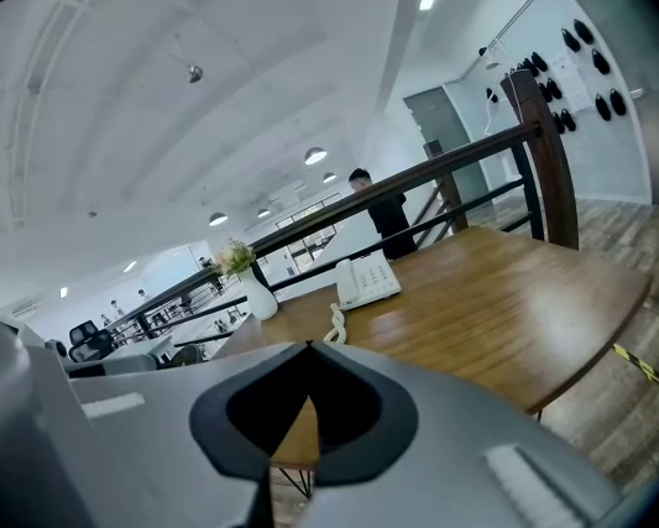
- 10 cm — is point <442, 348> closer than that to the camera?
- no
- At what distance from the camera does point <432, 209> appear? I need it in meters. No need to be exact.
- ~2.31 m
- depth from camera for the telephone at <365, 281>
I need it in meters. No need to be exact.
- ~0.62 m
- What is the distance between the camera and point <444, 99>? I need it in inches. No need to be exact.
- ~108 in
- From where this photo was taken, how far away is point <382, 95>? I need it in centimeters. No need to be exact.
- ~219 cm
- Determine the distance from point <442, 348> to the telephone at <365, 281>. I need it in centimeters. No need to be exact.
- ~34 cm
